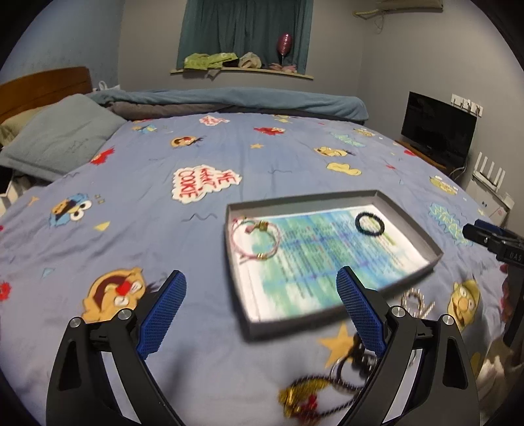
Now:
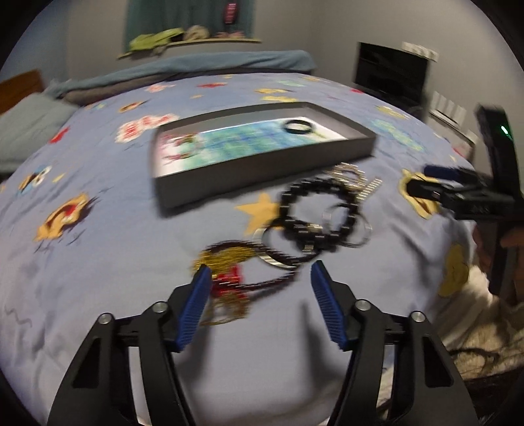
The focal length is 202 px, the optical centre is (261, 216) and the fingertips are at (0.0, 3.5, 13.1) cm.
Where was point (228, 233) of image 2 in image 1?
[310, 367]
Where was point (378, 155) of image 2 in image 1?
[437, 267]
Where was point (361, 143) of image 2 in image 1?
[429, 266]
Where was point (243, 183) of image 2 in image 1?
[327, 318]
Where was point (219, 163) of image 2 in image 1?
[314, 313]
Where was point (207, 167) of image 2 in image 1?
[303, 317]
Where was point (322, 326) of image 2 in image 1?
out of view
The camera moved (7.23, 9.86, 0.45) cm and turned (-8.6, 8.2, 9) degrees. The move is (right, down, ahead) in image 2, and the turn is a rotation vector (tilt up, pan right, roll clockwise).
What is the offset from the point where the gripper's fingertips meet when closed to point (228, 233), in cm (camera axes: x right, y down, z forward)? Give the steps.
Match in image 1: (310, 367)
Lens distortion: too large to triangulate
Depth ≈ 17.1 cm
Right of the camera = (x - centre x) · depth / focal length = (228 - 261) · 17.1 / 202 = -2.8 cm
Down from the camera = (y - centre y) · depth / focal length = (233 - 216) · 17.1 / 202 = 1.4 cm
Offset = (right, down, depth) - fingertips = (-2.8, 1.4, 17.1) - (0.0, 3.5, 13.1) = (-2.8, -2.1, 4.0) cm
Between the fingers? no
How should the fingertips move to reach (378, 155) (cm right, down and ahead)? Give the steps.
Match in image 1: (437, 267)
Lens distortion: too large to triangulate
Depth ≈ 27.1 cm
Right of the camera ≈ 18.5 cm
Down from the camera ≈ -9.8 cm
Offset = (right, down, depth) - fingertips = (18.5, -9.8, 27.1) - (0.0, 3.5, 13.1) = (18.5, -13.3, 14.0) cm
Between the fingers? no
